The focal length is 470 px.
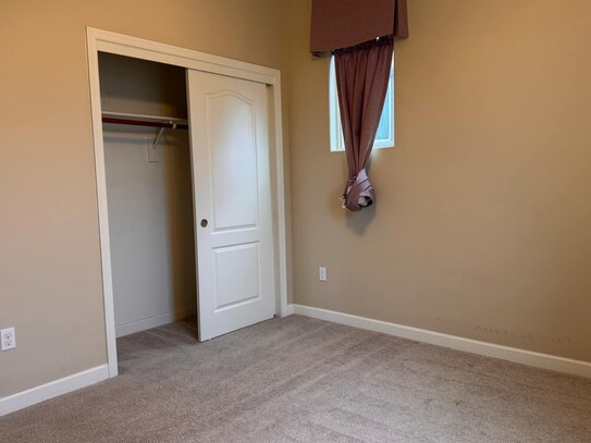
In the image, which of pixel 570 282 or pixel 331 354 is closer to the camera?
pixel 570 282

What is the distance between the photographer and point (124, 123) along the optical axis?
3.57 meters

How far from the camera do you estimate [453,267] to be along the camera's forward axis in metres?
3.23

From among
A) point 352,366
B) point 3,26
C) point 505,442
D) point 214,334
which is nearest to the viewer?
point 505,442

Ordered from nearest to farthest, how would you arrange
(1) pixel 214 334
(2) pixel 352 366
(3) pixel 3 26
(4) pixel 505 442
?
(4) pixel 505 442, (3) pixel 3 26, (2) pixel 352 366, (1) pixel 214 334

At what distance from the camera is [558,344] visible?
2804mm

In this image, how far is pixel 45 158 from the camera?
2651 mm

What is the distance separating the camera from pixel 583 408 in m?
2.35

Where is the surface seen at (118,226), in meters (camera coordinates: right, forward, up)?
(-1.40, 3.76, -0.04)

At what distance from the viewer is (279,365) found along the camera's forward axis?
3074 mm

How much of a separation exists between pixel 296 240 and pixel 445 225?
1416mm

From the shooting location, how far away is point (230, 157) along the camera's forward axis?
369cm

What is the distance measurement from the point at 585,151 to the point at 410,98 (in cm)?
118

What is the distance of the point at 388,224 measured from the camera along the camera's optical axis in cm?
353

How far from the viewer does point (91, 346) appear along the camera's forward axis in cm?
290

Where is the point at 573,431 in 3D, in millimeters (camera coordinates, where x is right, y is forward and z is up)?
(1306, 2150, -988)

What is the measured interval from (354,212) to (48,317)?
7.26 ft

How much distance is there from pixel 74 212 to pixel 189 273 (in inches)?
63.7

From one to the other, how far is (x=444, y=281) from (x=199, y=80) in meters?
2.28

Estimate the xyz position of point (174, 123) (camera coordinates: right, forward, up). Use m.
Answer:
(-0.97, 3.83, 0.79)

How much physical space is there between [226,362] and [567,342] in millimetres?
2150

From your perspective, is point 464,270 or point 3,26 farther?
point 464,270
